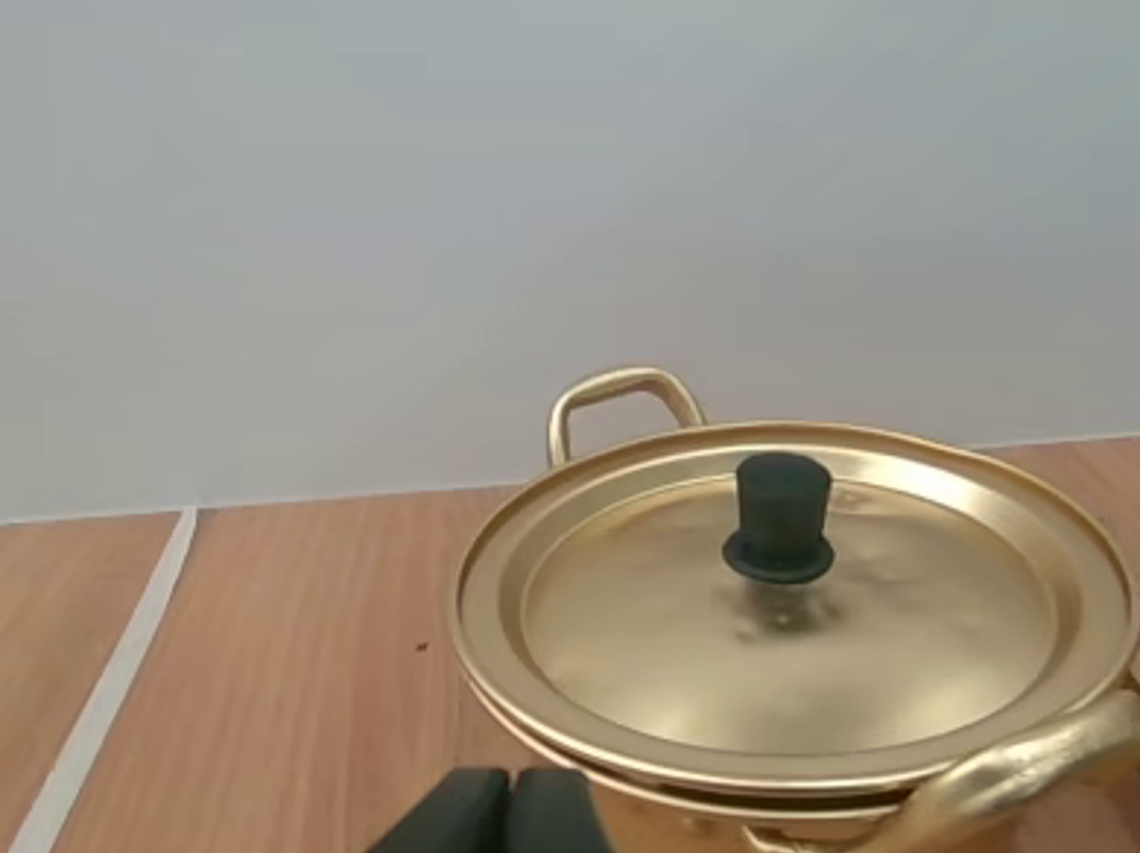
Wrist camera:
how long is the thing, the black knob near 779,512 ~0.032 m.
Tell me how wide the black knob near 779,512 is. ~0.021 m.
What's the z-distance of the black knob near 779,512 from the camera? ~0.273 m.
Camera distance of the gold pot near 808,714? ~0.242 m.
